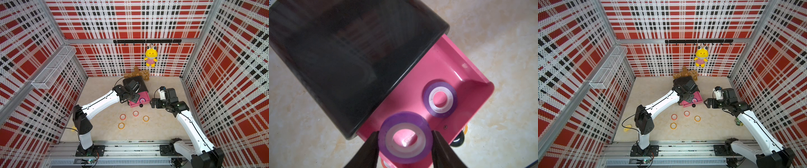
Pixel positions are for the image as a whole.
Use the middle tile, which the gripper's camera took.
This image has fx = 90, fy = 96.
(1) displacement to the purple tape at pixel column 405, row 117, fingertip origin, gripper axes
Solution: The fingertips need to go 0 mm right, 27 mm up and 2 mm back.
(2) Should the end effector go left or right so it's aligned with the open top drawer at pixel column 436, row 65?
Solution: I'd say right.
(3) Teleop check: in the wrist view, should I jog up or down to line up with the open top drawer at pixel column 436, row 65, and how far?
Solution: That's 42 mm up, gripper frame.
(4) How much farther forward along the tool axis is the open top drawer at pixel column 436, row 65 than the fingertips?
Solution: I'd say 89 mm.
